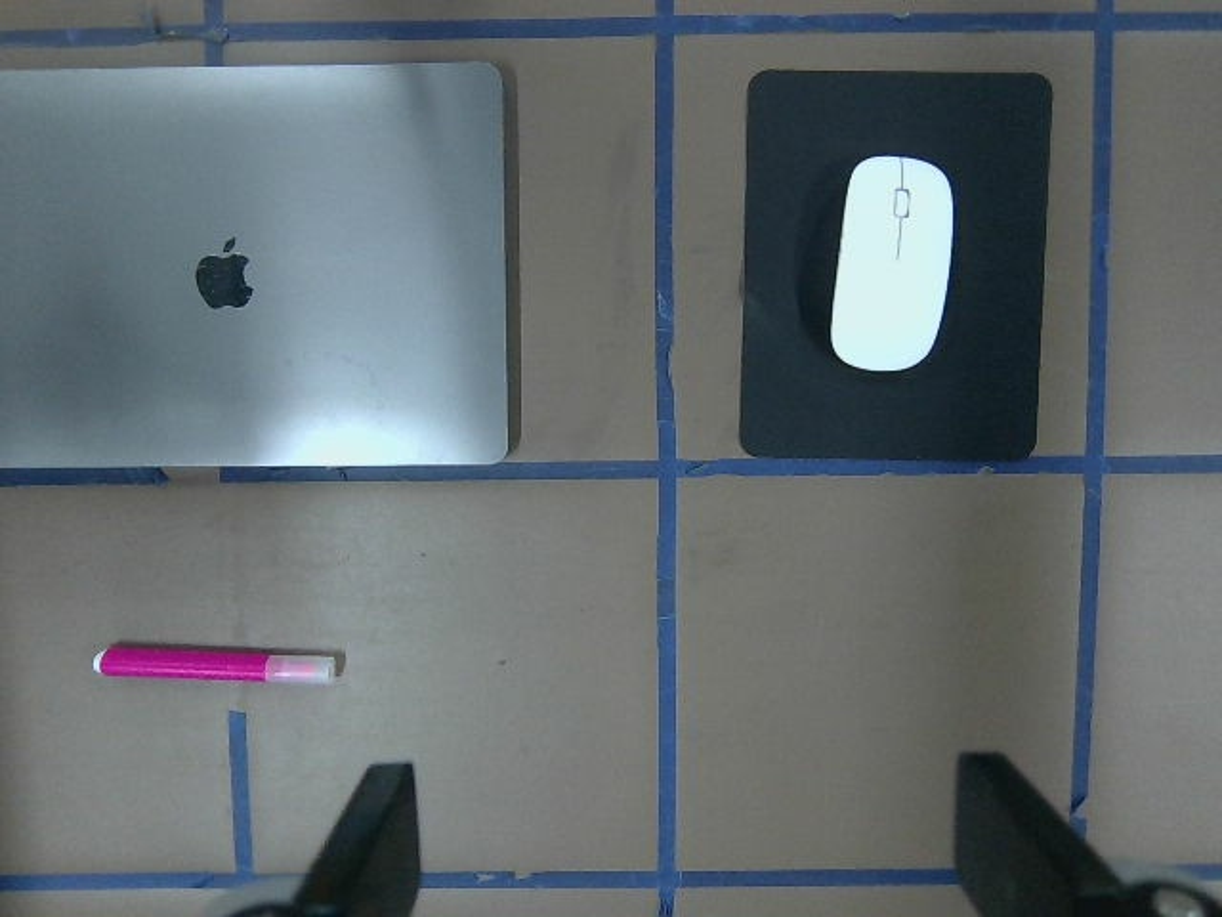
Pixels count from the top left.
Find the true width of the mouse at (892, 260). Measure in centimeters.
approximately 5.9 cm
